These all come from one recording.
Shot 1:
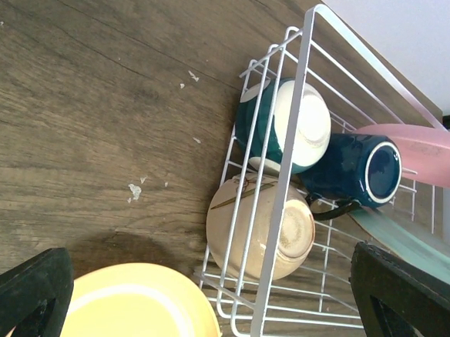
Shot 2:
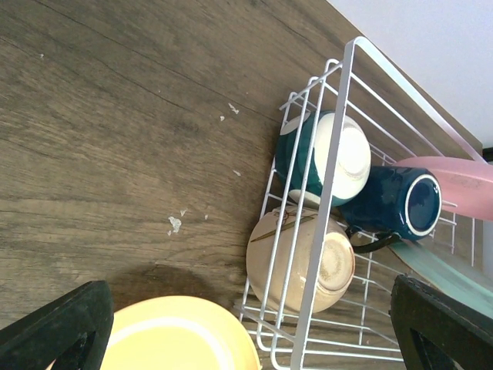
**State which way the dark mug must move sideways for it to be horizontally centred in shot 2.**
Left.

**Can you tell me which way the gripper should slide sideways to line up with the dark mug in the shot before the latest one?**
Right.

